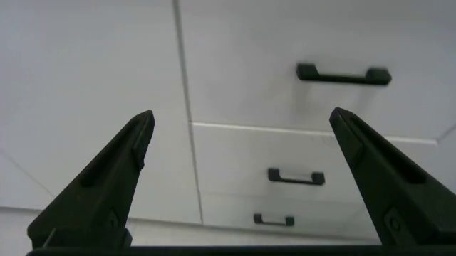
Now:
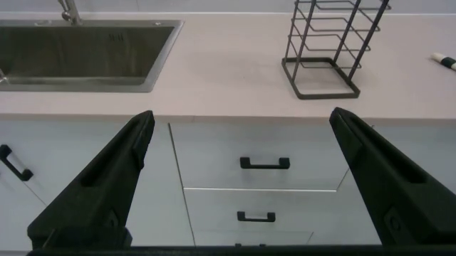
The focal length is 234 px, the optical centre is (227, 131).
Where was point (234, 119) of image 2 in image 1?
out of view
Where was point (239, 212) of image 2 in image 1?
[270, 169]
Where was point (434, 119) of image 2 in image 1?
out of view
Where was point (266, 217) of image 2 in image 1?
[310, 178]
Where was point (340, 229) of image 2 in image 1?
hidden
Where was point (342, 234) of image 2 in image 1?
hidden
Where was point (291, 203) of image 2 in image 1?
hidden
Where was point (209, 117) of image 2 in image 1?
out of view
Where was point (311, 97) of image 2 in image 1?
out of view
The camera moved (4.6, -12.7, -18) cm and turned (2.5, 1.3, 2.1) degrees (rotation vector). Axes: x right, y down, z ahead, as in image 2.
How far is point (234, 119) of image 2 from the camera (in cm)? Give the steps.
Match in image 1: out of view, so can't triangulate
Estimated depth: about 37.6 cm
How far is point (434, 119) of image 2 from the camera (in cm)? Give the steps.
Match in image 1: out of view, so can't triangulate
Estimated depth: about 38.3 cm
